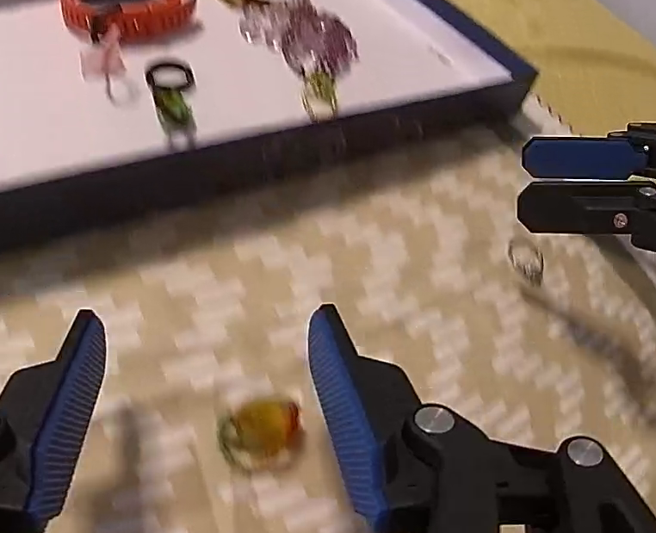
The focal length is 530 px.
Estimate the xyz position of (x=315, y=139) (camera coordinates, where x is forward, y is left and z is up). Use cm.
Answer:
(19.6, 0.4, 4.7)

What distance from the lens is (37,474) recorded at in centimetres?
6.7

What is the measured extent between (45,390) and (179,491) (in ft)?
0.20

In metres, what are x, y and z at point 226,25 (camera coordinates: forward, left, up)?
(0.269, 0.053, 0.133)

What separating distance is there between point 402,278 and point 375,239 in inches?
0.76

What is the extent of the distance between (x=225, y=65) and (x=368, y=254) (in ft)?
0.40

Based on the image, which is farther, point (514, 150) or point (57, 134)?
point (514, 150)

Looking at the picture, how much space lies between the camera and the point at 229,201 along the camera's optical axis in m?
0.19

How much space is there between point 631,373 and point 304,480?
153 millimetres

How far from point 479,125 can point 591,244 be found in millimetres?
90

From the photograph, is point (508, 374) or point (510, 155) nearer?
point (508, 374)

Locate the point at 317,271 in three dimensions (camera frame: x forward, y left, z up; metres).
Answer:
(0.188, 0.004, -0.002)

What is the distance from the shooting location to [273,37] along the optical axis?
10.41 inches

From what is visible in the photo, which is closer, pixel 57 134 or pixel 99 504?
pixel 99 504

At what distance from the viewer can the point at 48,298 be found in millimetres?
148

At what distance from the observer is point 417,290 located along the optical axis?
0.643ft

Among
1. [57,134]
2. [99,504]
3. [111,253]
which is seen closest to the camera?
[99,504]

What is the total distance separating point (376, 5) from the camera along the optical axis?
0.34 metres

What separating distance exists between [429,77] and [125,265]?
0.21 m

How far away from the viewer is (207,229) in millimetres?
183

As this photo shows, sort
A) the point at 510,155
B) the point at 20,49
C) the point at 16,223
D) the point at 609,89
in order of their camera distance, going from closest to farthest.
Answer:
the point at 16,223
the point at 20,49
the point at 510,155
the point at 609,89

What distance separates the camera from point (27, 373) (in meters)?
0.09

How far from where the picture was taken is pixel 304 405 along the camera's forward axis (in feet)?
0.51
